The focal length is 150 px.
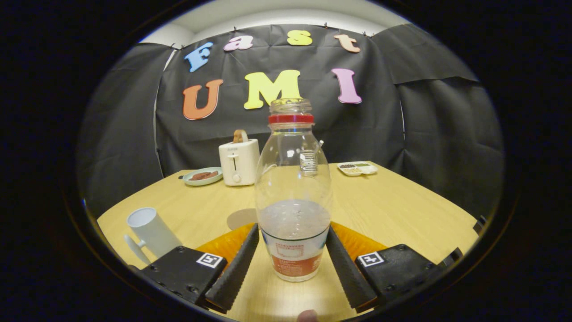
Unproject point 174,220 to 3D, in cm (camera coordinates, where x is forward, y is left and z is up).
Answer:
(27.3, 30.8, -16.4)

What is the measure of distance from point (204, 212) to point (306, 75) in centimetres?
91.1

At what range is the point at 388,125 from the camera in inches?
29.25

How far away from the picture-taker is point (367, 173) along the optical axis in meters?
0.502

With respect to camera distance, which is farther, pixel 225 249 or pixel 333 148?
pixel 333 148

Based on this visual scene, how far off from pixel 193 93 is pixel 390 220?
4.149 ft

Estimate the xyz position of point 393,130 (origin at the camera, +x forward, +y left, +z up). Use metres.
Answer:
(0.747, -0.671, 0.266)

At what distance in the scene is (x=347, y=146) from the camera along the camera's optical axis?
791mm

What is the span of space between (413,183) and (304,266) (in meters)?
0.517

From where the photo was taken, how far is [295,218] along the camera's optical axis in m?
0.101

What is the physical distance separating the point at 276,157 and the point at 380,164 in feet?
2.995

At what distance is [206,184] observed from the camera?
51.0 centimetres

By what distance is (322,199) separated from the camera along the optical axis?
10.6 centimetres

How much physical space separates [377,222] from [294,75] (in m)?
0.901

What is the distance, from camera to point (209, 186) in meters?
0.490

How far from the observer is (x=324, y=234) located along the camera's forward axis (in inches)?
4.40

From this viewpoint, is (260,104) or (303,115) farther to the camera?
(260,104)

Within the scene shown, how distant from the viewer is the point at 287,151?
0.102 meters

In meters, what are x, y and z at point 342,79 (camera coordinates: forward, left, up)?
(0.697, -0.315, 0.604)

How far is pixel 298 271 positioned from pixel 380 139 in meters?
0.908

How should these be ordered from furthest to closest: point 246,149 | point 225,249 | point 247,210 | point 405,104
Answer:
point 405,104 > point 246,149 > point 247,210 > point 225,249

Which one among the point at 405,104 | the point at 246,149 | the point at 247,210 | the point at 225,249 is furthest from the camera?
the point at 405,104

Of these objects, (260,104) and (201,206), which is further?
(260,104)
